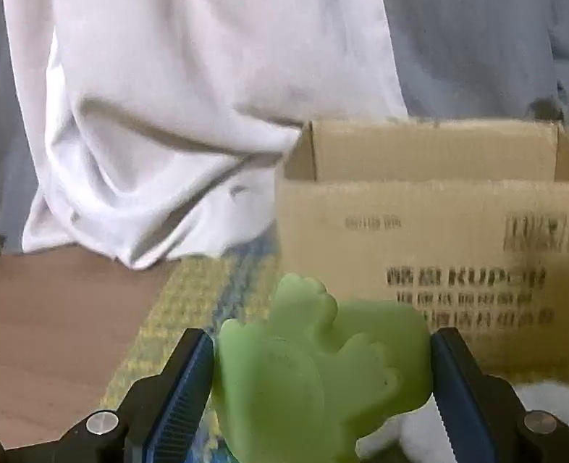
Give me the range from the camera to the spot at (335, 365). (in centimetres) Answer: 9.6 centimetres
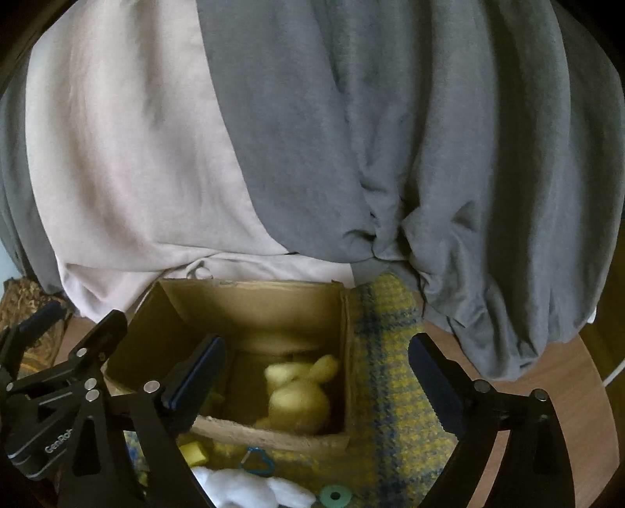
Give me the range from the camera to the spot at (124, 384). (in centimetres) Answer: 16.9 centimetres
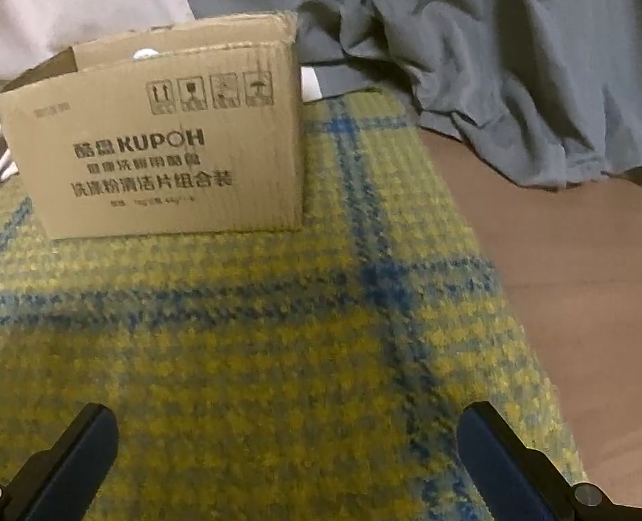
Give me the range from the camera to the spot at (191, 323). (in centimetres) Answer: 25.9 centimetres
